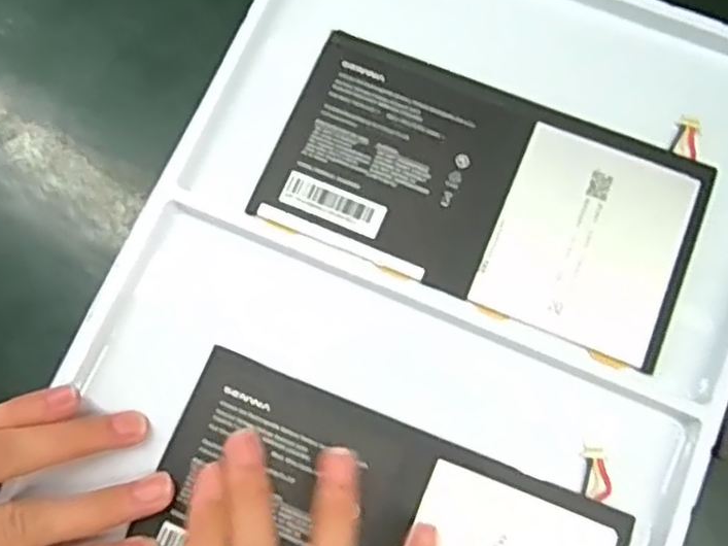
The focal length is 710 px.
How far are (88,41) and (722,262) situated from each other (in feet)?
0.95

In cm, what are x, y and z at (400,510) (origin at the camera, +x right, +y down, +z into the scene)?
(1.3, 8.9, 26.6)

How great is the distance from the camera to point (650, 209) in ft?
0.97

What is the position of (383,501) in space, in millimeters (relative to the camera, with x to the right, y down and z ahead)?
(7, 86, 267)

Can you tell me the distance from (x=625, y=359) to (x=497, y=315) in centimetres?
5.1

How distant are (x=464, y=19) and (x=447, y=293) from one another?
0.12 metres

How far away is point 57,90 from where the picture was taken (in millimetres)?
321

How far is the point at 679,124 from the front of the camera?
30.6 cm

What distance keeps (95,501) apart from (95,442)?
0.02 m

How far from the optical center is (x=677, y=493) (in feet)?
0.88

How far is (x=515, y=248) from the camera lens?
29.0cm

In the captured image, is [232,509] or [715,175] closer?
[232,509]

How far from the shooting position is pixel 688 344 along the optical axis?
280mm

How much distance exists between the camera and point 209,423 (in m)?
0.28

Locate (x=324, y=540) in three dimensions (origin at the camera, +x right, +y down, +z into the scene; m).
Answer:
(-0.014, 0.093, 0.246)

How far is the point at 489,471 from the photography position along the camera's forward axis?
10.72 inches

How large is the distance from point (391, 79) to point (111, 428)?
0.18m

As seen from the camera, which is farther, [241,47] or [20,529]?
[241,47]

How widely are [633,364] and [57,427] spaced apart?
0.22m

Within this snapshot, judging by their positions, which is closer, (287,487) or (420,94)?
(287,487)

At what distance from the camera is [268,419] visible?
276 mm
